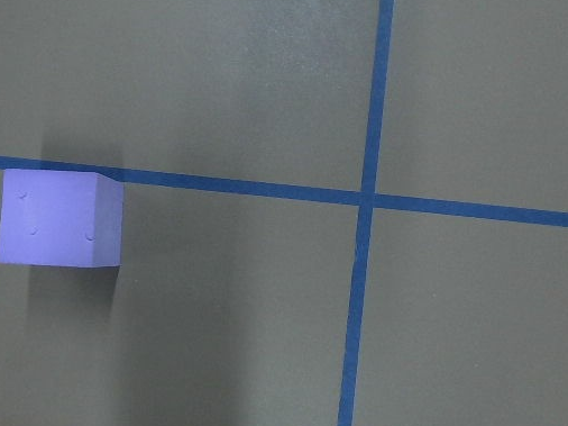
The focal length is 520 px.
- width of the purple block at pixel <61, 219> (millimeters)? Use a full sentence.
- The breadth of the purple block at pixel <61, 219> is about 79 millimeters.
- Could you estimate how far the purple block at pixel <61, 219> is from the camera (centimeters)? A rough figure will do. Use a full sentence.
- Relative to the camera, the purple block at pixel <61, 219> sits at a depth of 33 centimeters.
